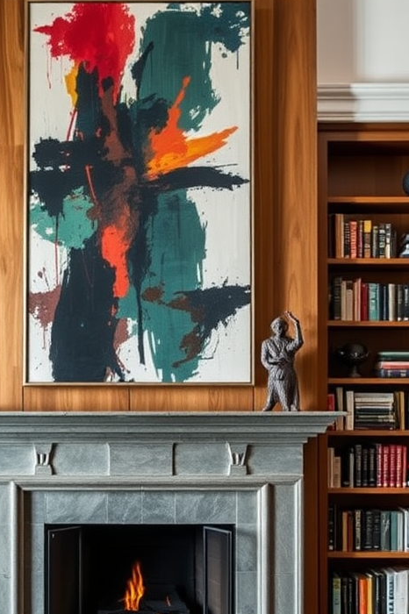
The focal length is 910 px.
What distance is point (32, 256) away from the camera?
13.3 ft

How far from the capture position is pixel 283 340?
3.97 metres

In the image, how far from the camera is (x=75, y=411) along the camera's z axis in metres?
3.90

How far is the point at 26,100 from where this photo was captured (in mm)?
4122

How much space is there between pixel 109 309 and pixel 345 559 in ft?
5.71

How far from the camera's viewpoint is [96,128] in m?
4.13

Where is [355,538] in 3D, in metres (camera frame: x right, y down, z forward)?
(0.72, 1.12, 4.34)

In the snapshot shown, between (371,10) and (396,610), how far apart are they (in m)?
2.87

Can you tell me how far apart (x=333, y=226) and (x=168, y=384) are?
1165mm

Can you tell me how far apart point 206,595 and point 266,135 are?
2.11 m

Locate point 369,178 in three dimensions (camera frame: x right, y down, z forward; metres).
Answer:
(0.83, -0.64, 4.72)

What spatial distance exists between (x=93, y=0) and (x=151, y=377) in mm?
1706

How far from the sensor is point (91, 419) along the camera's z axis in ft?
12.7

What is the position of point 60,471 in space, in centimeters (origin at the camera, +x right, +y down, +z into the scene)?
(-63, 73, 393)

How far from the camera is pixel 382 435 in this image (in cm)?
437

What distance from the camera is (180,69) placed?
4.18m

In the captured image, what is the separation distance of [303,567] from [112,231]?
172 cm

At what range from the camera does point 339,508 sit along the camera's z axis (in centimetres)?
445
